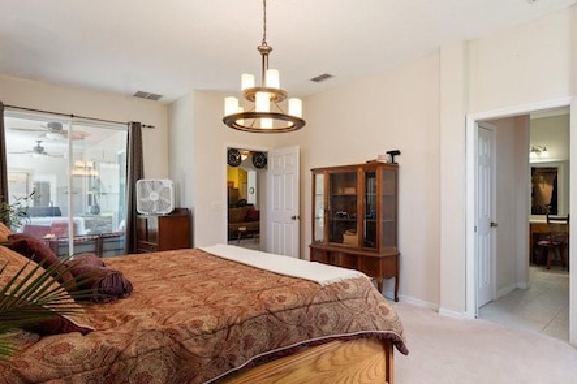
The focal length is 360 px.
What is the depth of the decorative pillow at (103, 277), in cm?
173.7
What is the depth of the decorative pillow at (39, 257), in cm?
174.5
